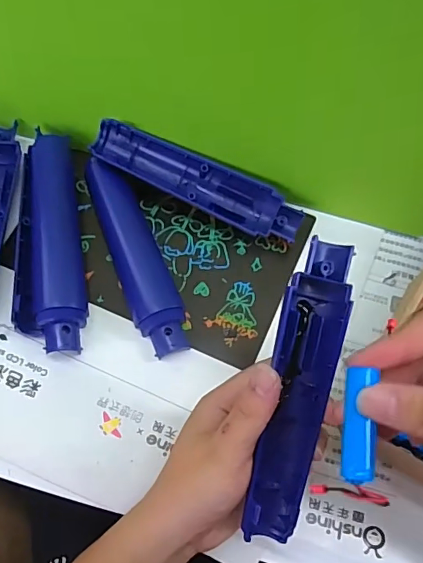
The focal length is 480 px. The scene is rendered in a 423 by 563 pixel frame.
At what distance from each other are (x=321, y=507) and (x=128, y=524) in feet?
0.429

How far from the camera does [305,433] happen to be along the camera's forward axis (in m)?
0.268

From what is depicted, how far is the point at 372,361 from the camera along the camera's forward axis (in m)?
0.223

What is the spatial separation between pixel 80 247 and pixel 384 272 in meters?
0.237

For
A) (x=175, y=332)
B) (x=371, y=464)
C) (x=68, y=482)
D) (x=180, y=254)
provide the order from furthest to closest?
(x=180, y=254)
(x=175, y=332)
(x=68, y=482)
(x=371, y=464)

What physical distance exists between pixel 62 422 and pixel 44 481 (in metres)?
0.041

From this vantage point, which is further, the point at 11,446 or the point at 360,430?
the point at 11,446

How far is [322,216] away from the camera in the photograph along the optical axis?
0.411 metres

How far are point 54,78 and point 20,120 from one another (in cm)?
4.2

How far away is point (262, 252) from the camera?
0.393 meters

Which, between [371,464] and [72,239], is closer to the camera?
[371,464]

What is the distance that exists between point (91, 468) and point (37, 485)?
0.038 meters

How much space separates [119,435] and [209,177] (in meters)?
0.210

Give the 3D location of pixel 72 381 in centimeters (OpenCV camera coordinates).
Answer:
(-9.9, 7.2, 32.9)

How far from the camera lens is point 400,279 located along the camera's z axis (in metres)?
0.391

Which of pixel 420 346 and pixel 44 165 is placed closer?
pixel 420 346

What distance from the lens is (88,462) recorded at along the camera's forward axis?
30.7 centimetres

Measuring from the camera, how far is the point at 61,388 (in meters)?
0.326

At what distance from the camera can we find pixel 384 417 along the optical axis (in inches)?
8.17

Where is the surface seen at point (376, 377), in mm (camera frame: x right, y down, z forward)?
(75, 45, 223)

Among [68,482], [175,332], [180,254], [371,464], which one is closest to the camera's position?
[371,464]

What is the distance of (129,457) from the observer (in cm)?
31.0

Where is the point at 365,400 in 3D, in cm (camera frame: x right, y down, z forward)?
(6.7, 5.3, 21.0)
